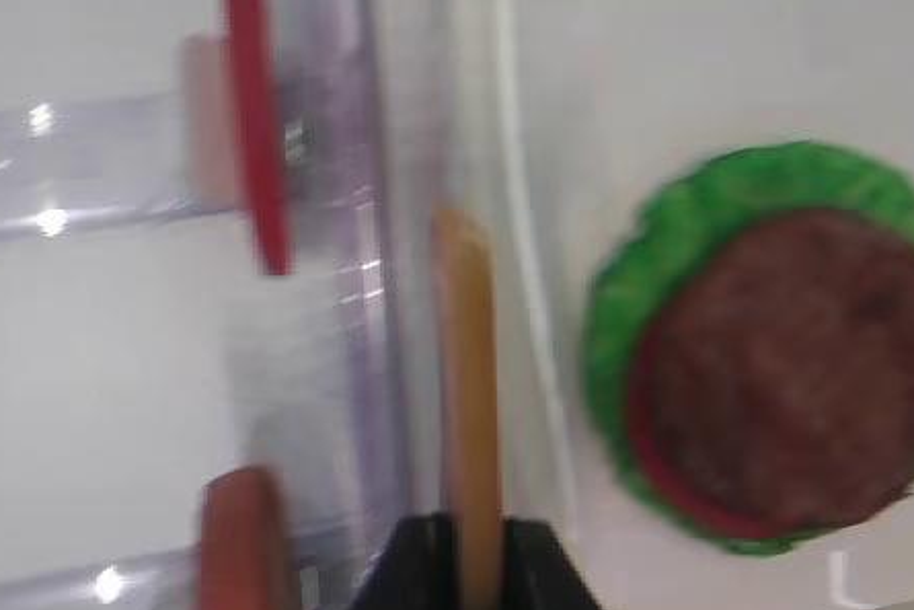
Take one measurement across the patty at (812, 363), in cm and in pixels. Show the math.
True size: about 8.8 cm
Opposite edges: (707, 497), (908, 243)
Size in the image = sqrt((908 - 707)^2 + (497 - 243)^2) = 324 px
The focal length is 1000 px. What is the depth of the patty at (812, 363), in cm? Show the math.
Distance from the camera = focal length * true size / size in the image = 1000 * 8.8 / 324 = 27.2 cm
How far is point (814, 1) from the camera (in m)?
0.310
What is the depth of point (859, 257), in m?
0.273
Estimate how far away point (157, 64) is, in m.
0.288
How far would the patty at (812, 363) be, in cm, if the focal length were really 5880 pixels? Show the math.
Distance from the camera = focal length * true size / size in the image = 5880 * 8.8 / 324 = 159.7 cm
